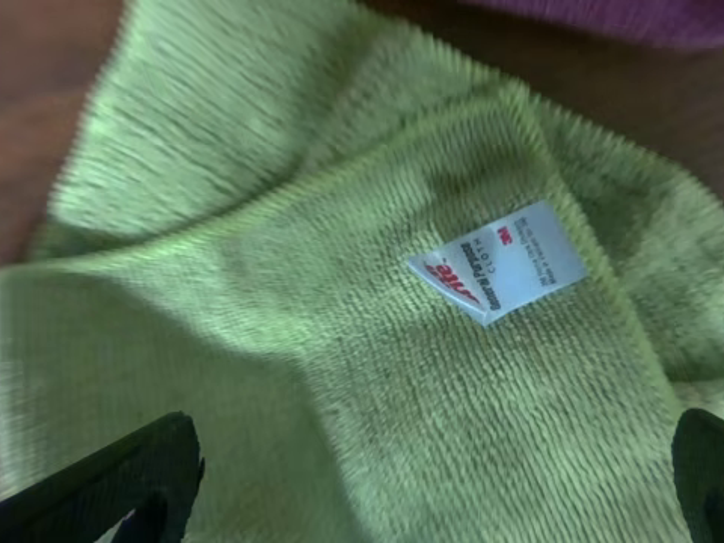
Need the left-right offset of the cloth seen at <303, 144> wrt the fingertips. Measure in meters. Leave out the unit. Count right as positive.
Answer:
-0.032
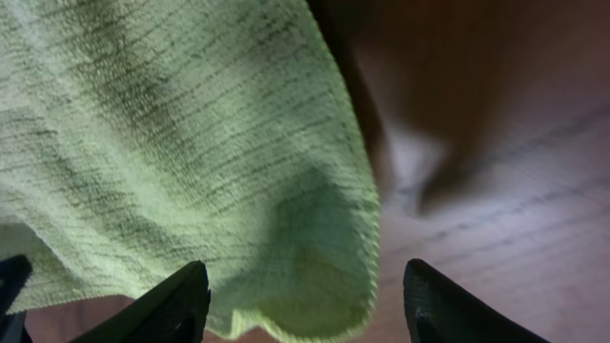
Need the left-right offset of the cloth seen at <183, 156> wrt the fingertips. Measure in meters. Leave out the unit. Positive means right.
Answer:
-0.048
